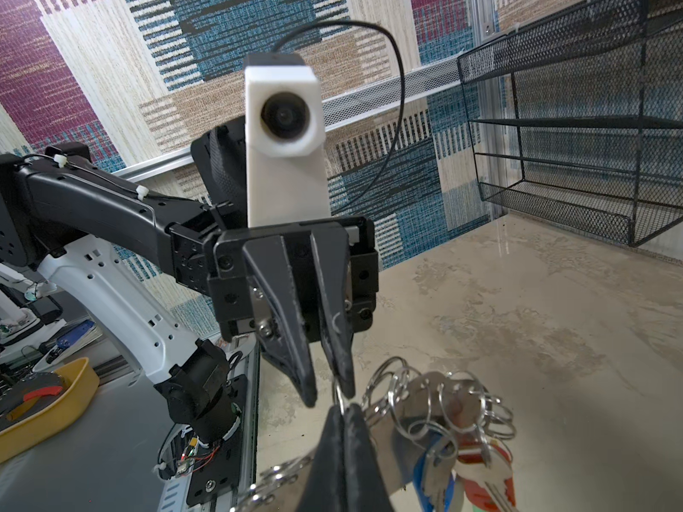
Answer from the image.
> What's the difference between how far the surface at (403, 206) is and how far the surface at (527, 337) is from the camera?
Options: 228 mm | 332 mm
332 mm
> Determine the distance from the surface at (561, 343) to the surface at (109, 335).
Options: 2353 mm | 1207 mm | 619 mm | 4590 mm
619 mm
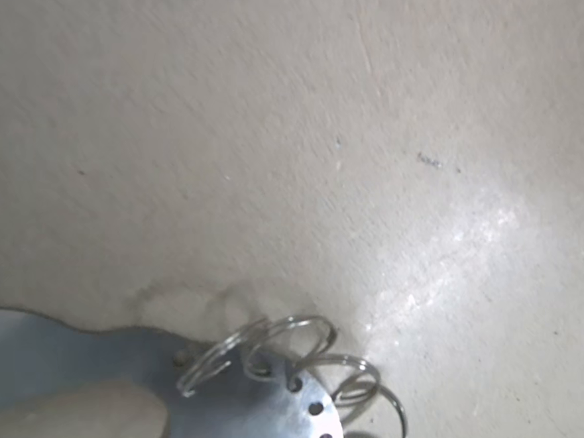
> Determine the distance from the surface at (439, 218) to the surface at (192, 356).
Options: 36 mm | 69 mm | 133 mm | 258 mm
69 mm
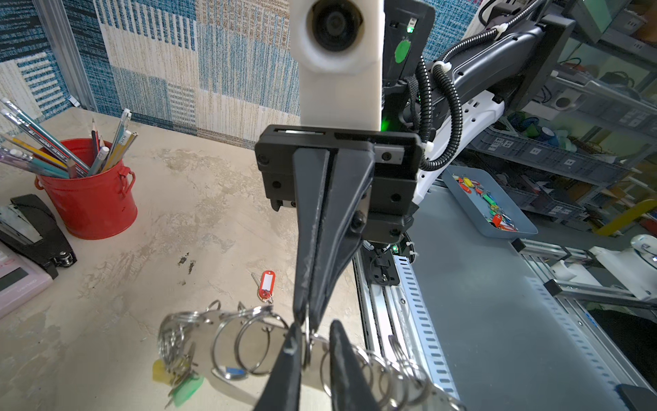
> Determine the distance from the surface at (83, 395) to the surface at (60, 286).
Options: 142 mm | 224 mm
142 mm
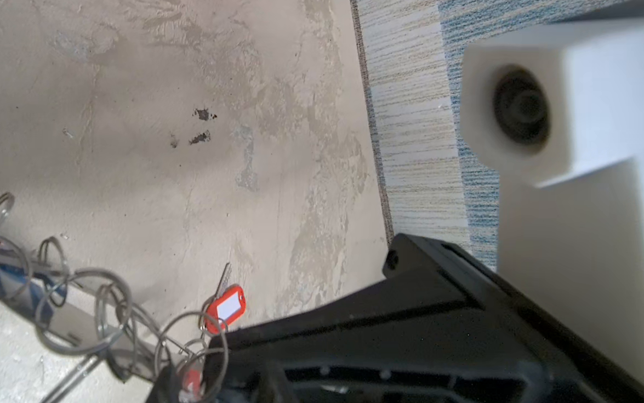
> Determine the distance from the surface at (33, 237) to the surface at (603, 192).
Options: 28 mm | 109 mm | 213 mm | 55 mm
213 mm
